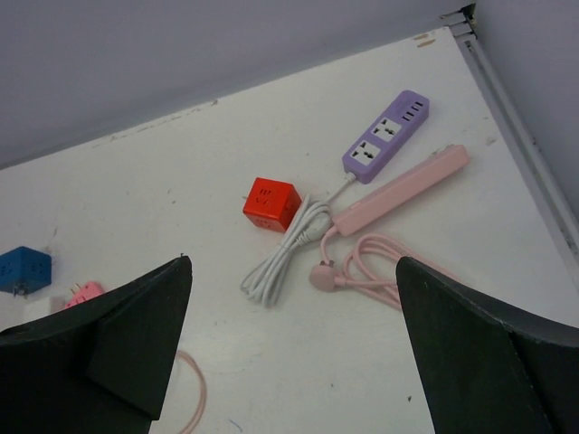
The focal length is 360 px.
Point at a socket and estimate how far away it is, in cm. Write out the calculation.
Pixel: (404, 115)
Opposite edges: (352, 172), (422, 96)
Apparent span = sqrt((422 - 352)**2 + (172 - 96)**2) = 103 px
Actual span ~ 16.1 cm
Distance = focal length * actual span / apparent span = 360 * 16.1 / 103 = 56.3 cm
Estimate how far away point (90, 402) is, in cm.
7.8
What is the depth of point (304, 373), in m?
0.45
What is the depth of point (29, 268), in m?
0.59
